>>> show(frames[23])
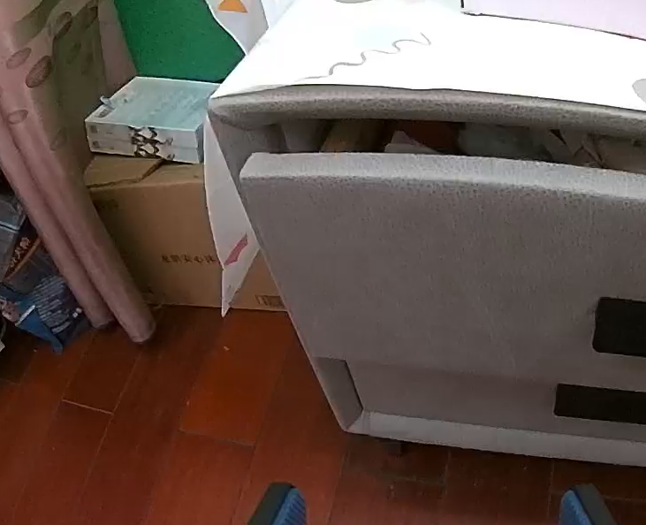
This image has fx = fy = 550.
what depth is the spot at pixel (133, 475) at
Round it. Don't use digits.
sixty-four centimetres
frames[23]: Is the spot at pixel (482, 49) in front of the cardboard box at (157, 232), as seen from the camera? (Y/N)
Y
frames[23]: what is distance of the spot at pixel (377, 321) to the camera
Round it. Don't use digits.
thirty centimetres
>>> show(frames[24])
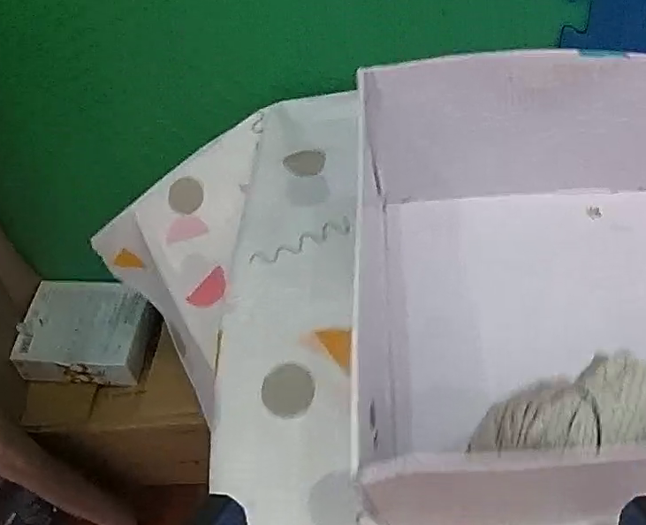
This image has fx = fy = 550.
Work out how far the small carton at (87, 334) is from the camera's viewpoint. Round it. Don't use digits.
sixty-four centimetres
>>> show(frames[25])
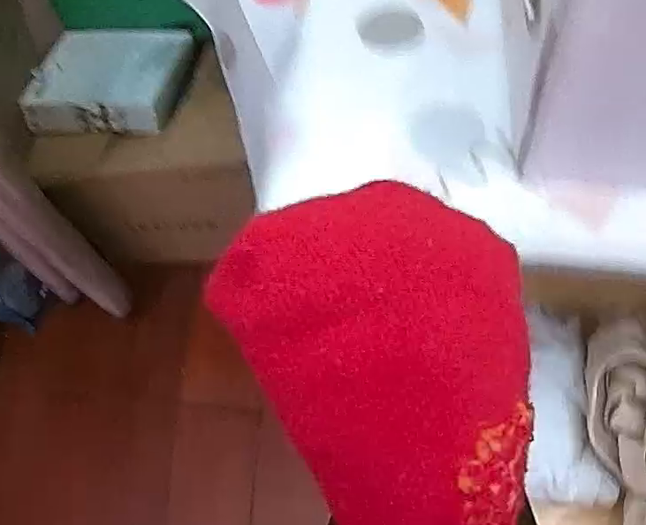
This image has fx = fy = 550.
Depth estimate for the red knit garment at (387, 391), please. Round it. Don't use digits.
seven centimetres
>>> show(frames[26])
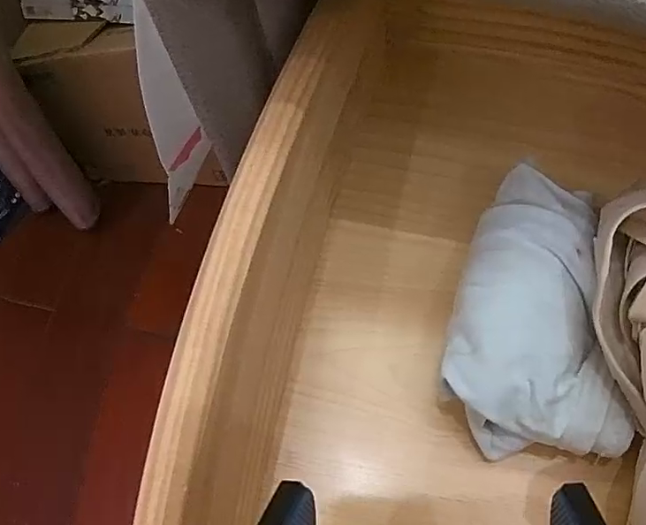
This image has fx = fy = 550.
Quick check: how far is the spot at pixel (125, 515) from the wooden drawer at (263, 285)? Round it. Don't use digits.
forty-seven centimetres
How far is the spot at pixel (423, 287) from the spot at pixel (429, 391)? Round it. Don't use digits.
five centimetres
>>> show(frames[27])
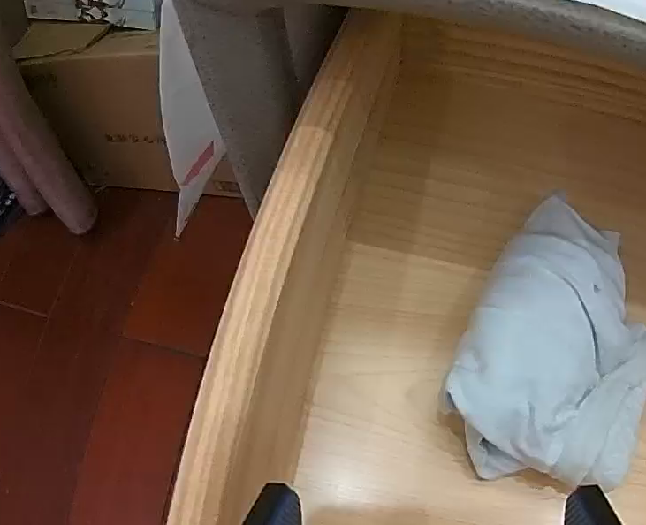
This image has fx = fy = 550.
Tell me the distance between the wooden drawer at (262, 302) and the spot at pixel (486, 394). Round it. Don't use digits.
eight centimetres
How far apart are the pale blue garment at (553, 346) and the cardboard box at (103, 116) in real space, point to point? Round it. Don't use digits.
fifty-four centimetres
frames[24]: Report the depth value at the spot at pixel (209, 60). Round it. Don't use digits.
forty-eight centimetres
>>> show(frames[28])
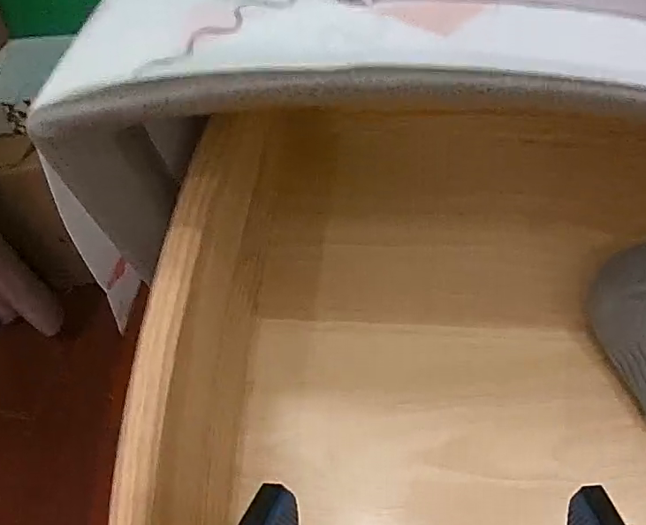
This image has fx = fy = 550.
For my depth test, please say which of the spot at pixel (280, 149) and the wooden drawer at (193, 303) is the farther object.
the spot at pixel (280, 149)
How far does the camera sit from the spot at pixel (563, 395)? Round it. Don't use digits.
twenty-two centimetres
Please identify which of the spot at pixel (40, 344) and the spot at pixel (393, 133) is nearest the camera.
the spot at pixel (393, 133)
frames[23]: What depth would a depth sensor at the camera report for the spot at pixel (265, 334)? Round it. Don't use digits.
seventy-four centimetres
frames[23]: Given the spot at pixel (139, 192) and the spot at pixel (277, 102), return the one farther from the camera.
the spot at pixel (139, 192)
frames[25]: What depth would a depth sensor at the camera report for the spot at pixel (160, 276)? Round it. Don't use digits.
seventy-six centimetres
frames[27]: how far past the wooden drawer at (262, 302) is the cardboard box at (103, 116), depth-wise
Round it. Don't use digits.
forty centimetres
